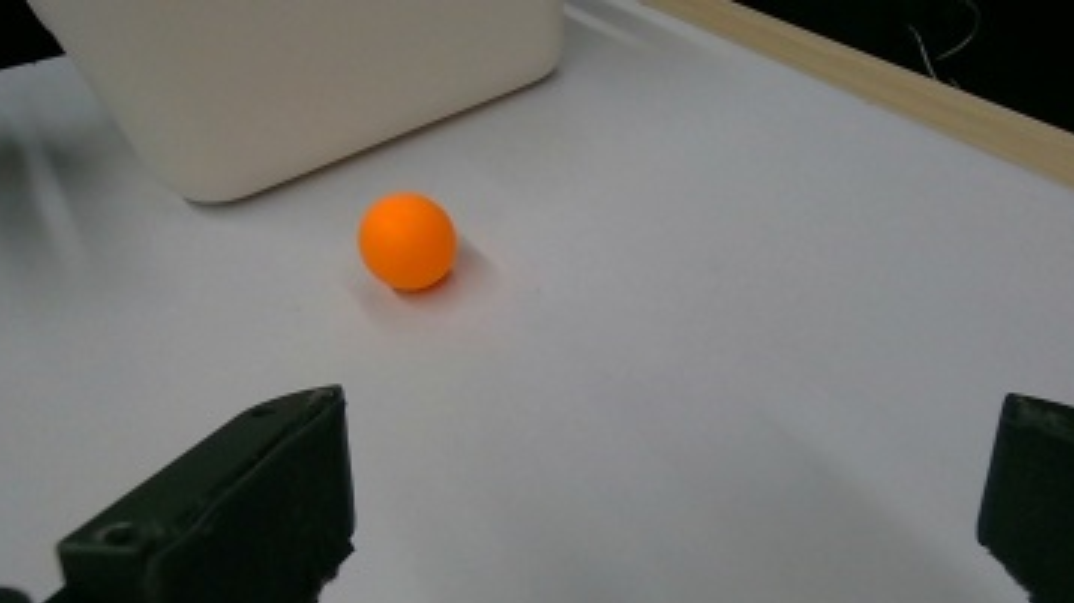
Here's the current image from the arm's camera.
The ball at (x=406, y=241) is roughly 3.9 cm across.
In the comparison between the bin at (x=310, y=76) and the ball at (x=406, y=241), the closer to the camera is the ball.
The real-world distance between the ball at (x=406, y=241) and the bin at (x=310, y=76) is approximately 11.8 cm.
